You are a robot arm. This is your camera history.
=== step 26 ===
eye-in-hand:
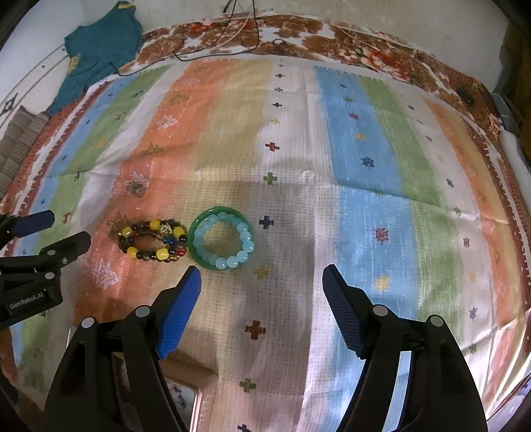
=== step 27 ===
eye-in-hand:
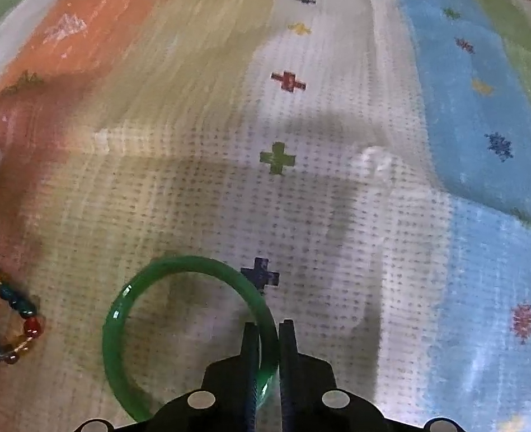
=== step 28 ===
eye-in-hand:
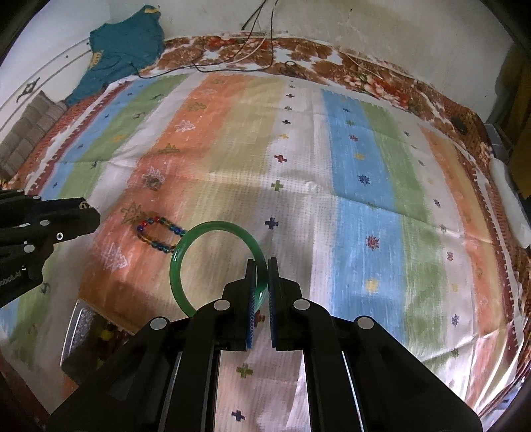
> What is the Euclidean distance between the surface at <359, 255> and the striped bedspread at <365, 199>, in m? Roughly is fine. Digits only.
0.09
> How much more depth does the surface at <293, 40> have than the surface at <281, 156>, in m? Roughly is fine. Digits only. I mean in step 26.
0.21
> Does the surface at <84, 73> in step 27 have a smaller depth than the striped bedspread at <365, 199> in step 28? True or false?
True.
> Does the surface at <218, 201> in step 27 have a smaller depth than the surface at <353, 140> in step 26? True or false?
True.
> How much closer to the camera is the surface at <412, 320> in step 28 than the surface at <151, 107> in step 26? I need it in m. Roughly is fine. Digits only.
0.14
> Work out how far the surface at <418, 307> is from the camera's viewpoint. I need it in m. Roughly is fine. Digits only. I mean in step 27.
0.14
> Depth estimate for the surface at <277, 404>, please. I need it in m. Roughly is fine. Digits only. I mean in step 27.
0.12
